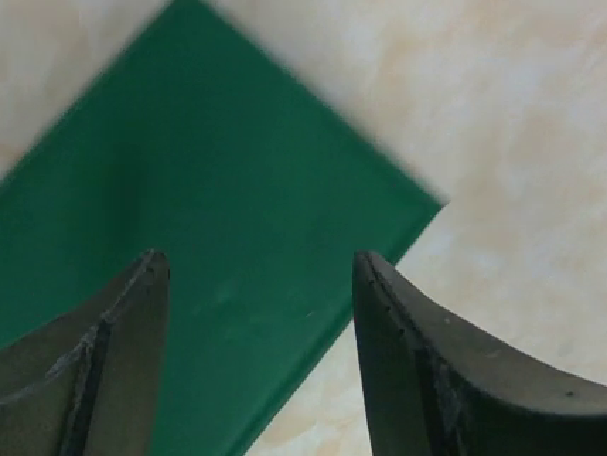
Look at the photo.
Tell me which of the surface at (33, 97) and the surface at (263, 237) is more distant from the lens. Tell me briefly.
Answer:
The surface at (33, 97) is deeper.
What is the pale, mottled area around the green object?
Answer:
A cream, marble-patterned surface
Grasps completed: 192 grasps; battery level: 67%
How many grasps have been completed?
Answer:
192 grasps have been completed.
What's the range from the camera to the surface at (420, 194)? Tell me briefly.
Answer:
The camera is 31.2cm from the surface at (420, 194).
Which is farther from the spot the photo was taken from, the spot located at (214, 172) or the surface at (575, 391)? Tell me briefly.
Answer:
The more distant is the spot located at (214, 172).
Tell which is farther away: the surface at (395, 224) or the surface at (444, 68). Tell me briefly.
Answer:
the surface at (444, 68)
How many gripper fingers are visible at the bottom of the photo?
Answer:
There are two gripper fingers visible.
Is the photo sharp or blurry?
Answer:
The photo is somewhat blurry, with soft edges and little fine detail.
